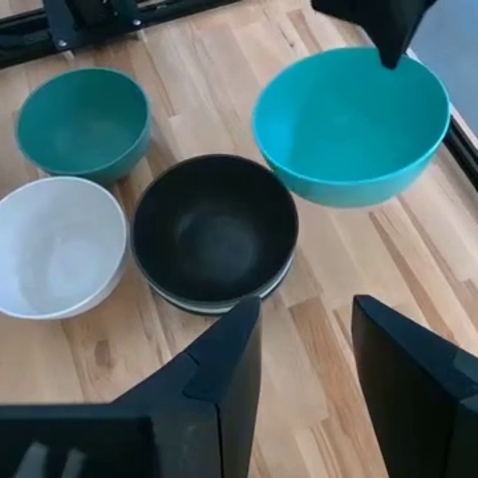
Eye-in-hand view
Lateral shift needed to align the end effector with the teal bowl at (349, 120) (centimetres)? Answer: right by 5.8 centimetres
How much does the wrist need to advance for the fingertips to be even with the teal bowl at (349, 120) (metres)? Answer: 0.295 metres
